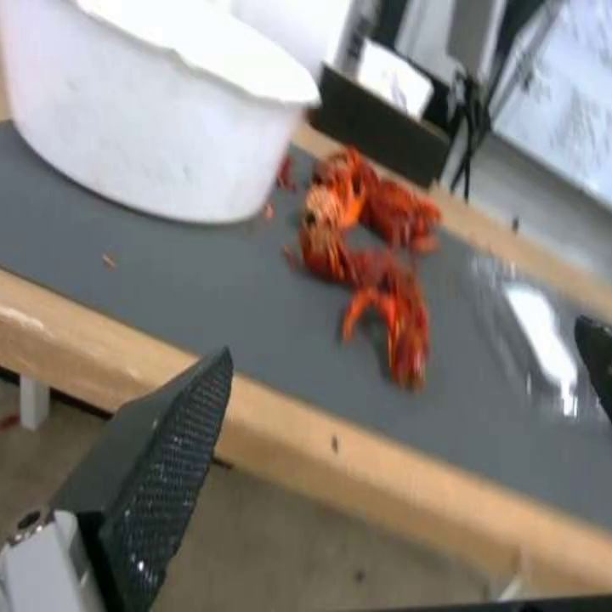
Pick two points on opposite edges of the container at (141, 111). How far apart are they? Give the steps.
Physical size ≈ 19.0 cm
Endpoints: (12, 111), (302, 111)
Size in the image = 302 - 12 = 290 px
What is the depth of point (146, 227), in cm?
27.4
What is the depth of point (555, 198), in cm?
293.8
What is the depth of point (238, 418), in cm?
20.1
